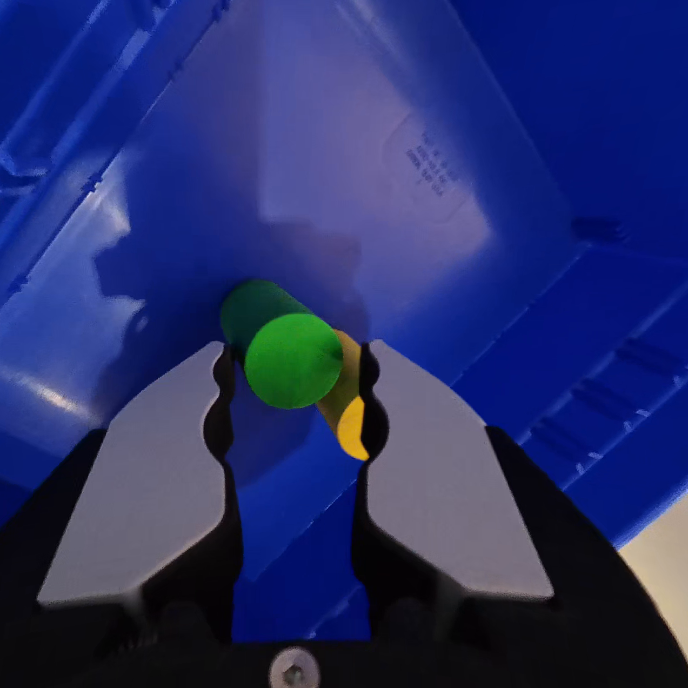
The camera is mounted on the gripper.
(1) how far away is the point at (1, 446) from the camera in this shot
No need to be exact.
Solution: 7 in.
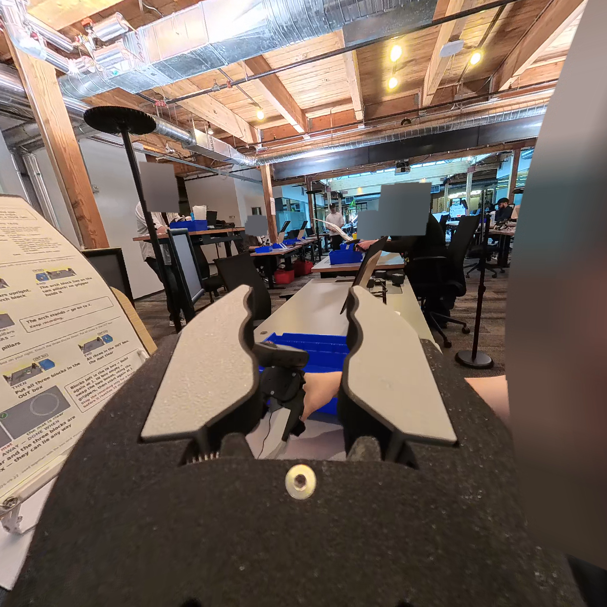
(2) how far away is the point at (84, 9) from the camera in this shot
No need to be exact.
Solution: 78 in.
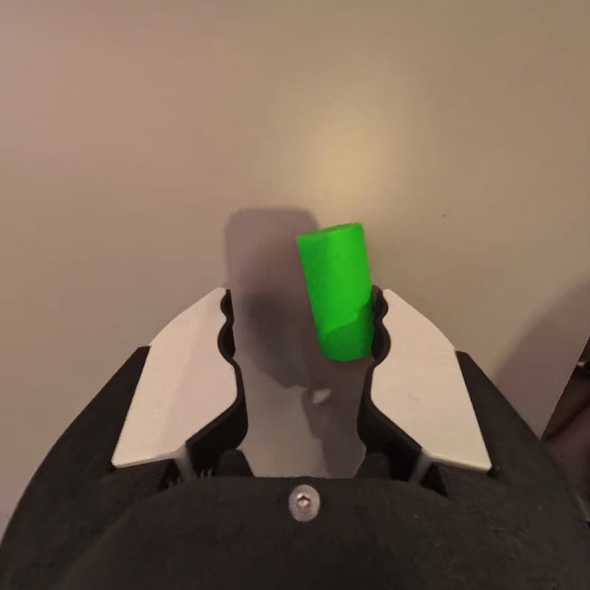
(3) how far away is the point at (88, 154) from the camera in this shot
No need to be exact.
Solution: 6 in.
